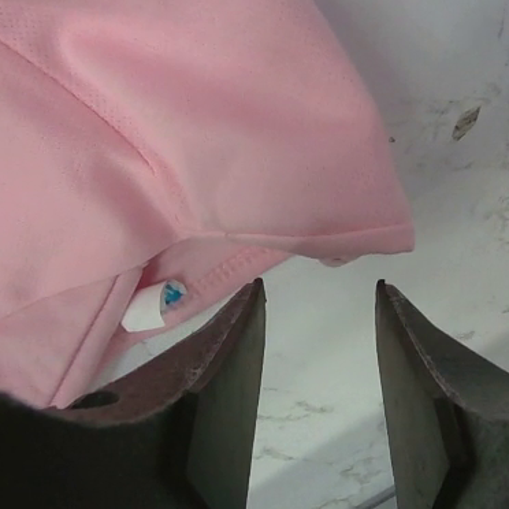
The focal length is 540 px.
lens-to-pink cloth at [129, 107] distance	15.9cm
the pink cloth offset from gripper (L/R)	5.6cm left
